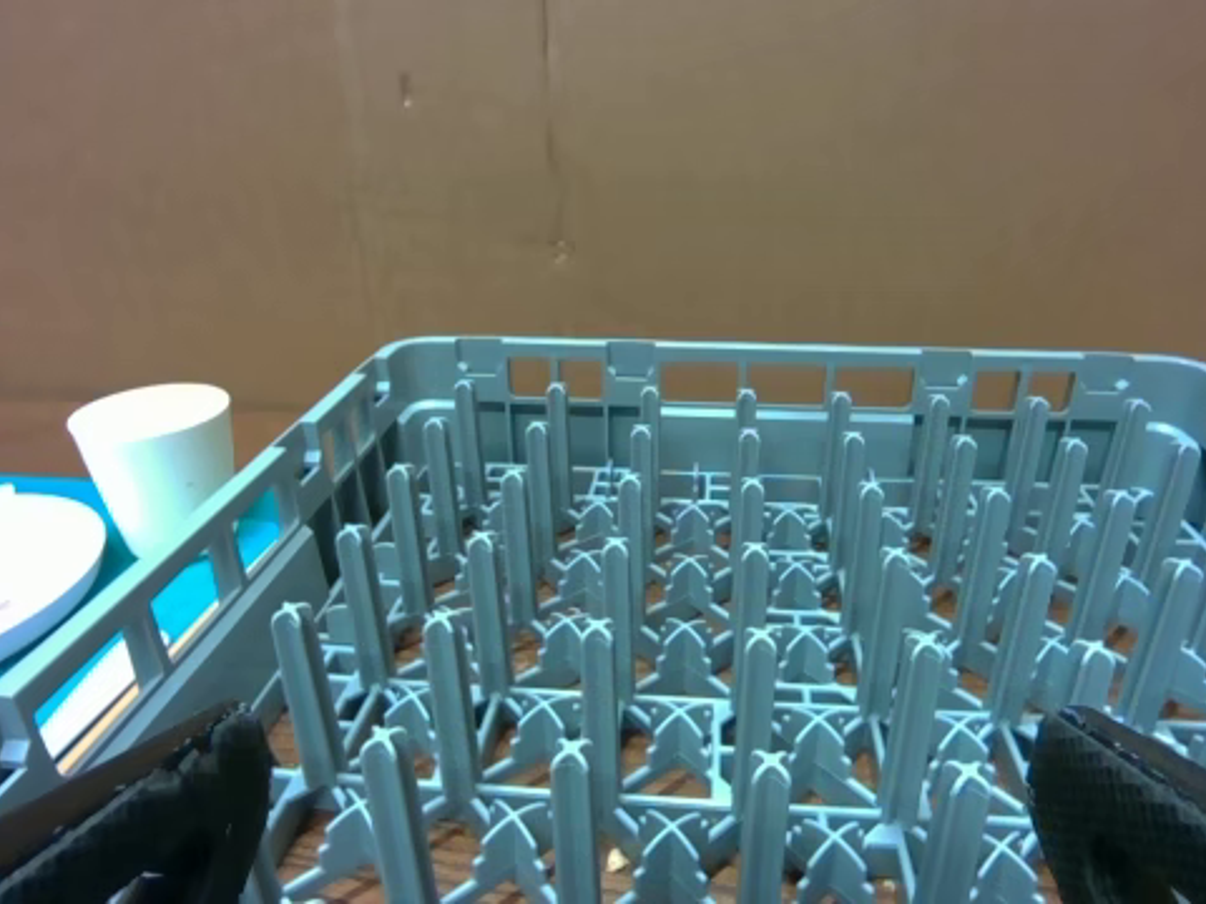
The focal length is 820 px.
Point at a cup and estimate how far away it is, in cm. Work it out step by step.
Position in the image: (149, 435)
Endpoints: (98, 489), (229, 424)
Apparent size = sqrt((229 - 98)^2 + (489 - 424)^2) = 146 px
True size: about 7.3 cm
Distance = focal length * true size / apparent size = 820 * 7.3 / 146 = 41.0 cm
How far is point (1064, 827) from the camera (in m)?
0.089
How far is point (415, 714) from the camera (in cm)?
34.0
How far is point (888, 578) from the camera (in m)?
0.320
